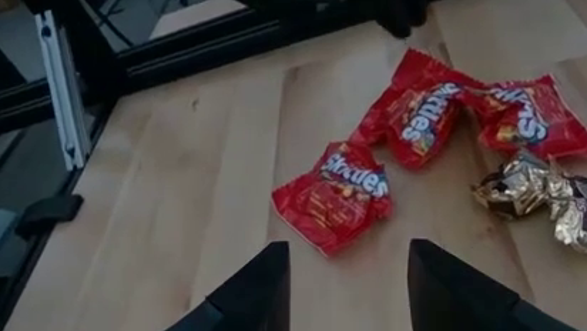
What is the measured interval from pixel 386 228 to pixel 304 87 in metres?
0.174

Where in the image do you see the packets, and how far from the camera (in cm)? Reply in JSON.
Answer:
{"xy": [334, 187], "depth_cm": 28.0}

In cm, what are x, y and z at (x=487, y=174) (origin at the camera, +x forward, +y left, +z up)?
(26.7, -11.2, -0.5)

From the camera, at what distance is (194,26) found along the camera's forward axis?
0.510 meters

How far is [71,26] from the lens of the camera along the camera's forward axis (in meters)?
0.456

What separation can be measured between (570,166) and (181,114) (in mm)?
319

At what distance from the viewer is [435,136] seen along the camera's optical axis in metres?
0.286

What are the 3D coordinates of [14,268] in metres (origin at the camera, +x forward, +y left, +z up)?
(0.358, 0.219, -0.081)

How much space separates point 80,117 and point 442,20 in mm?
345

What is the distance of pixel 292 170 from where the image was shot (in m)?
0.329

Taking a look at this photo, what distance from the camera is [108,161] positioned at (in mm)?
424

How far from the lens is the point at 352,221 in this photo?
10.33 inches

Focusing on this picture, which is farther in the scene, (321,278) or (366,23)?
(366,23)

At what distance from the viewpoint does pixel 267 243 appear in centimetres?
28.9

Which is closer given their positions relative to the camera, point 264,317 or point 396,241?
point 264,317

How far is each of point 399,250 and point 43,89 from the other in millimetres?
483

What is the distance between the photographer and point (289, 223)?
0.952ft

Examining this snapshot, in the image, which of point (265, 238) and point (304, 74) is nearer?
point (265, 238)
